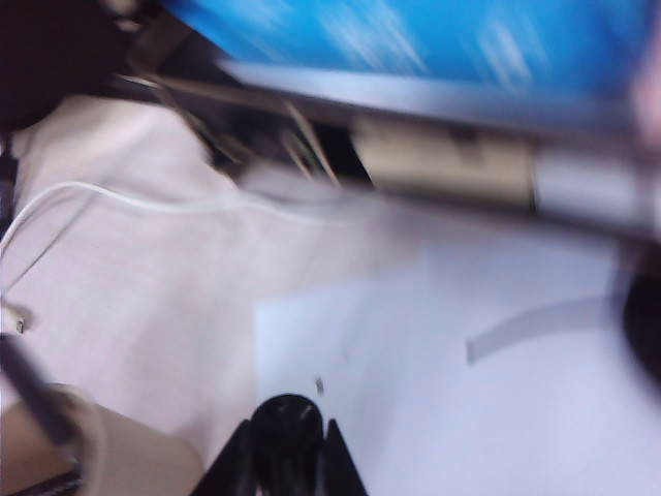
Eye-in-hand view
* **viewer distance to the spot at pixel (x=531, y=106):** 17.5 cm
* **far object the spot at pixel (x=360, y=317) vs the spot at pixel (x=507, y=88):** the spot at pixel (x=360, y=317)
* **the spot at pixel (x=460, y=435) distance to camera:** 22.7 cm
